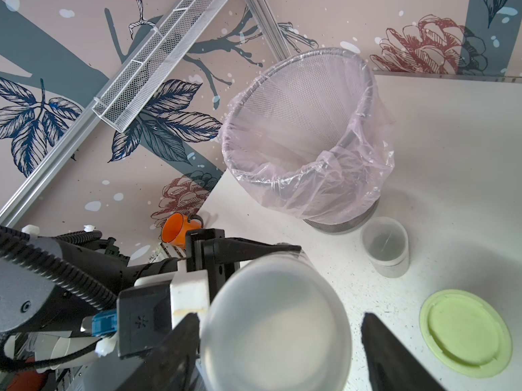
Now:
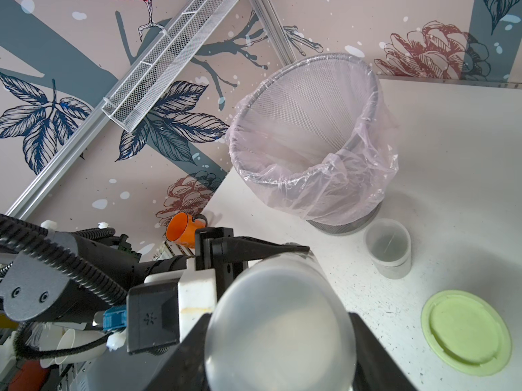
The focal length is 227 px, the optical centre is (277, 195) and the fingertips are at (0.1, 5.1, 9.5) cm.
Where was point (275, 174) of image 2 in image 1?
[268, 173]
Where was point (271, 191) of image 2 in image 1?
[265, 190]
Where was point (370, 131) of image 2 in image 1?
[365, 128]
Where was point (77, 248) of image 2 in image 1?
[61, 253]
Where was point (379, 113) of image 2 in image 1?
[374, 109]
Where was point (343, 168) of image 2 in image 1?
[338, 166]
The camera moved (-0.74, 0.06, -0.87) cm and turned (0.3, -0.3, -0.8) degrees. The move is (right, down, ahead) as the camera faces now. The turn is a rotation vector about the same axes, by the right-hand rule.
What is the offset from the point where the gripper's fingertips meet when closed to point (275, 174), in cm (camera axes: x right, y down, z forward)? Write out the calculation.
In image 1: (268, 173)
Lens distortion: small
With the camera's turn undone = (268, 173) rotated by (-0.3, 0.3, 0.8) degrees = (269, 174)
Parallax in x = 269 - 275 = -6 px, too small to triangulate
Depth ≈ 30.5 cm
Right of the camera ≈ -0.3 cm
Down from the camera ≈ -2.6 cm
From the fingertips = (right, down, depth) - fingertips = (-0.3, -2.6, 30.5) - (0.1, 5.1, 9.5) = (-0.4, -7.7, 21.0) cm
Between the fingers? no
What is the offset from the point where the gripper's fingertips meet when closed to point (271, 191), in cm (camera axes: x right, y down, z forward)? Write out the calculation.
In image 1: (265, 190)
Lens distortion: small
With the camera's turn undone = (265, 190) rotated by (-0.3, 0.3, 0.8) degrees = (266, 191)
Parallax in x = 266 - 271 = -5 px, too small to triangulate
Depth ≈ 31.1 cm
Right of the camera = (x - centre x) × depth / focal length = (271 - 277) × 31.1 / 227 = -0.8 cm
Down from the camera = (y - centre y) × depth / focal length = (191 - 195) × 31.1 / 227 = -0.5 cm
From the fingertips = (right, down, depth) - fingertips = (-0.8, -0.5, 31.1) - (0.1, 5.1, 9.5) = (-0.9, -5.6, 21.6) cm
Between the fingers? no
